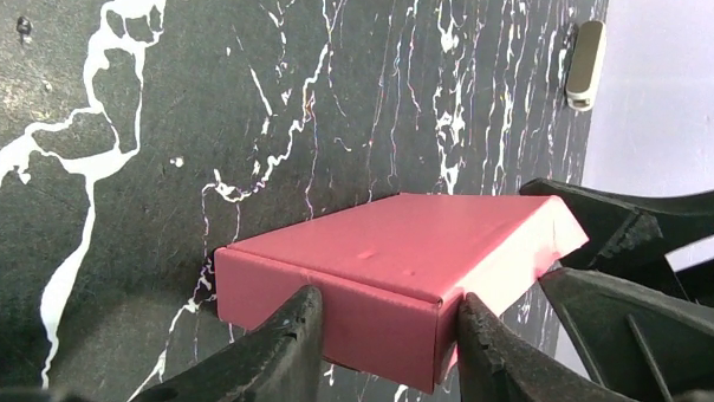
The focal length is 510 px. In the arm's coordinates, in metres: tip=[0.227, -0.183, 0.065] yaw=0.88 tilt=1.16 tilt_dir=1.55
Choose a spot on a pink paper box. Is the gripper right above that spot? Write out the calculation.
Pink paper box: at (407, 251)
Going straight down, the gripper lands at: (388, 298)
Offset right in the picture: about 0.018 m
Offset up in the picture: about 0.010 m
Picture right, in the arm's axes = (cos(yaw), sin(yaw)) = (cos(0.88), sin(0.88)) = (0.637, 0.771)
Picture up, in the arm's axes = (-sin(yaw), cos(yaw)) = (-0.771, 0.637)
Move = offset right * picture right + offset up * picture up = 0.018 * (0.637, 0.771) + 0.010 * (-0.771, 0.637) = (0.004, 0.020) m
New position = tip + move = (0.227, -0.183) + (0.004, 0.020) = (0.231, -0.163) m
Distance to move = sqrt(0.004^2 + 0.020^2) = 0.02040 m
Lined up (within 0.02 m)? 0.02040 >= 0.02, so no
